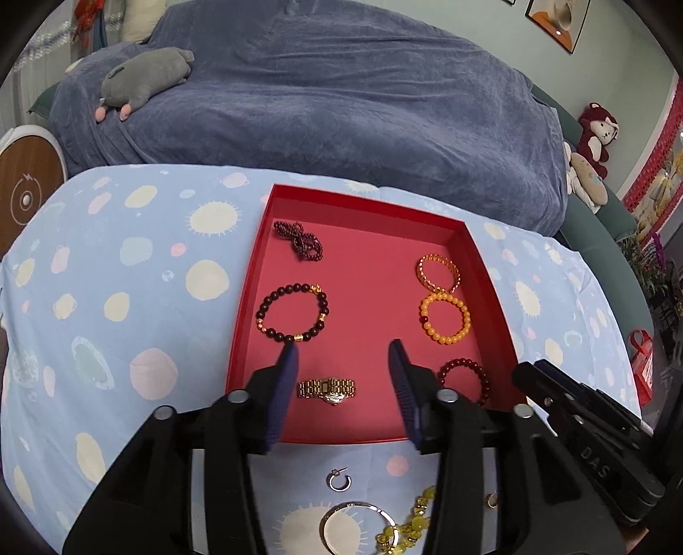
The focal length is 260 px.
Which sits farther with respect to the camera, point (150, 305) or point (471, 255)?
point (471, 255)

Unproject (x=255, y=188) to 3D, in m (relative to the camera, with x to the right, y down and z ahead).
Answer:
(-0.119, -0.121, 0.333)

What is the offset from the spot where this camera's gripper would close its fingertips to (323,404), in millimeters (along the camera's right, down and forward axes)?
(-14, 66, 60)

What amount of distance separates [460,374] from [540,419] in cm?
19.2

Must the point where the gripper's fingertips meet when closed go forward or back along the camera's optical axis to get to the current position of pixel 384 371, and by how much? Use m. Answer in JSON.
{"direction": "forward", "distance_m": 0.089}

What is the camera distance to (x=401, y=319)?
25.6 cm

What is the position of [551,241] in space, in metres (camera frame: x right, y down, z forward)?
(0.497, -0.084, 0.475)

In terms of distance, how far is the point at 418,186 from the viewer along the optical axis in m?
0.81

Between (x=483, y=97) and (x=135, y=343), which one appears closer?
(x=135, y=343)

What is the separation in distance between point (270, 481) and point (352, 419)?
0.270 ft

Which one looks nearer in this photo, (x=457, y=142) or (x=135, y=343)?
(x=135, y=343)

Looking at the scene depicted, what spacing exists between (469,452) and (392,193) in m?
0.40

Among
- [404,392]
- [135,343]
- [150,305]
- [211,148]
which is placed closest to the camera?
[404,392]

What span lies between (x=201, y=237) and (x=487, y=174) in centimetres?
92.3

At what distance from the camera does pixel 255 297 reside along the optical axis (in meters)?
0.23

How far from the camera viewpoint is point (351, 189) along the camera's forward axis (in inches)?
14.93

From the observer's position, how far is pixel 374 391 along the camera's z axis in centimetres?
20.6

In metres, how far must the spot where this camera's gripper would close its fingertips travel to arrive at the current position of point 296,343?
0.10

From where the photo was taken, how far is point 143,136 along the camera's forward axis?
569mm

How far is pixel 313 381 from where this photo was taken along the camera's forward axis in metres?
0.19

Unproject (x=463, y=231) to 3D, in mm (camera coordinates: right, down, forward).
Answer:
(156, -59, 308)

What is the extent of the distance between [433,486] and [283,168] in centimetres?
80.1

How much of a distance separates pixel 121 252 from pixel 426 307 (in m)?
0.35

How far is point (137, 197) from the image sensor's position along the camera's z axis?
277mm

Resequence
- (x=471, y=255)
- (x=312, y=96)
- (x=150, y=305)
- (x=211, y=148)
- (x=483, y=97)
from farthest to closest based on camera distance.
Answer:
(x=483, y=97) → (x=312, y=96) → (x=211, y=148) → (x=471, y=255) → (x=150, y=305)

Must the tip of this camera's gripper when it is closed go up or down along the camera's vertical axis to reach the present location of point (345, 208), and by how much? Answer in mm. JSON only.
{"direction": "up", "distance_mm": 113}

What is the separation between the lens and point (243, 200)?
314mm
